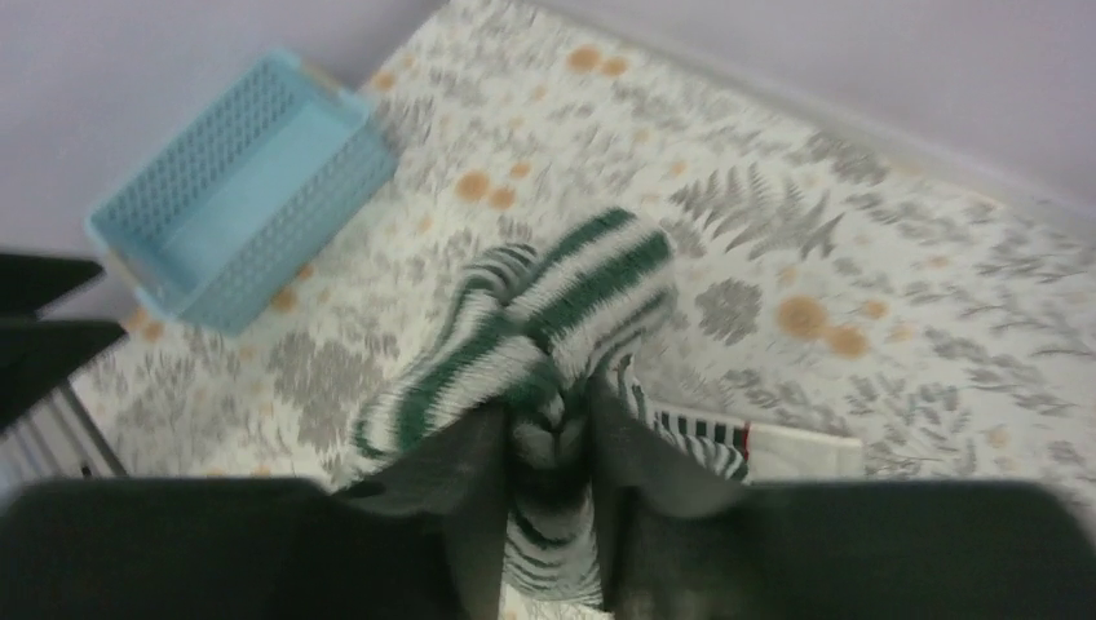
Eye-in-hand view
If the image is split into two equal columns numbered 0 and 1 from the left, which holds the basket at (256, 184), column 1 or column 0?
column 0
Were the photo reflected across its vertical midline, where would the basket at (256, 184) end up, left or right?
right
